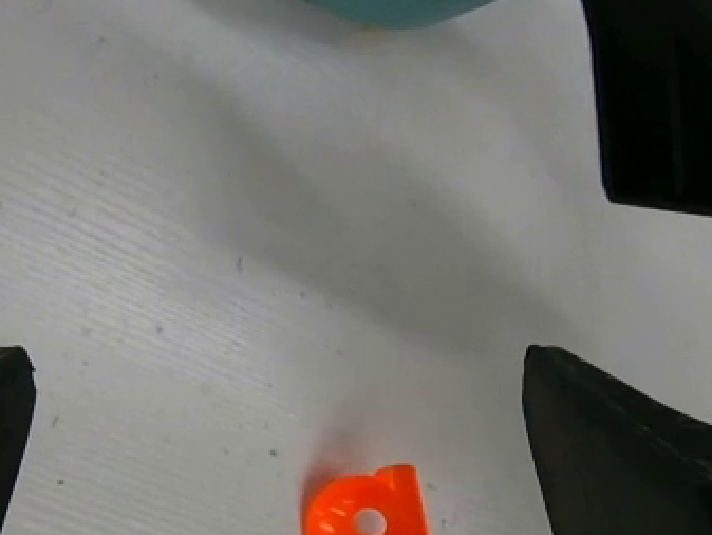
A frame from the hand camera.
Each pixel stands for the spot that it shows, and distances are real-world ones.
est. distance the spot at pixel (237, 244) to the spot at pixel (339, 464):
9.7 cm
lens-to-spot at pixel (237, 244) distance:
31.0 cm
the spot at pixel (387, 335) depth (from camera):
34.9 cm
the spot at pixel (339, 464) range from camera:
33.1 cm
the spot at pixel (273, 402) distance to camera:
31.5 cm
